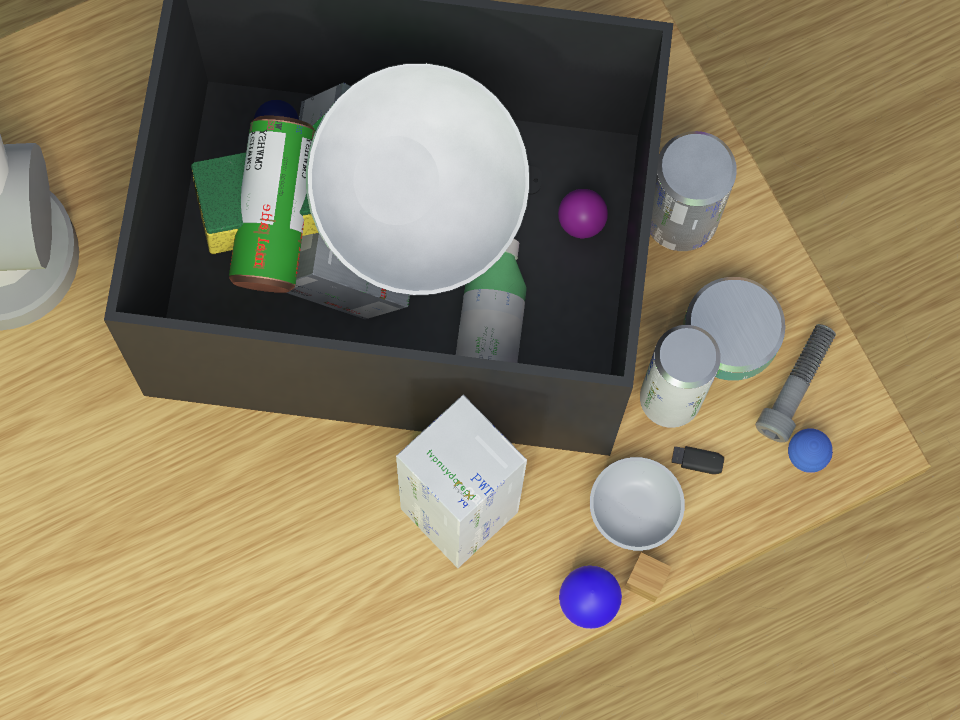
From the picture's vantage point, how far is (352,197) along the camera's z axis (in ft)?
5.45

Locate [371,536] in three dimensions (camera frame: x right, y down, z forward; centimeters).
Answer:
(-9.1, 14.8, 174.4)

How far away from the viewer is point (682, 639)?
2.55 meters

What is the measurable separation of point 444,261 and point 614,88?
0.23 metres

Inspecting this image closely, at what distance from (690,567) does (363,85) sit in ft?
1.60

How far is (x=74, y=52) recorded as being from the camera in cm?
186.1

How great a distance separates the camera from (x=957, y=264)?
269.5 centimetres

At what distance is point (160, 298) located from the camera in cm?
175.1

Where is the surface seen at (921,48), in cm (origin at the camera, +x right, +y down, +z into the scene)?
(58.9, -41.6, 277.9)

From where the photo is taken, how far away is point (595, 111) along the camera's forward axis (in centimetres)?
180.6

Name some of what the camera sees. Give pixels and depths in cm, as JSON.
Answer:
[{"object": "can", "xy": [691, 190], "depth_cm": 170.5}]

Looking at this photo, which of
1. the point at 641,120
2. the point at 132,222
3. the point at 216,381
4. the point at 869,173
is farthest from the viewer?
the point at 869,173

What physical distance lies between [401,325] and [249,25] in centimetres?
28.5

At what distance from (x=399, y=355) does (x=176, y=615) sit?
33.1 centimetres

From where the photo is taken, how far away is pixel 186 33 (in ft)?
5.62

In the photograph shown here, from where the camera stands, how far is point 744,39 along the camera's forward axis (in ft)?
9.11

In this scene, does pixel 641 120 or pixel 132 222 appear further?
pixel 641 120
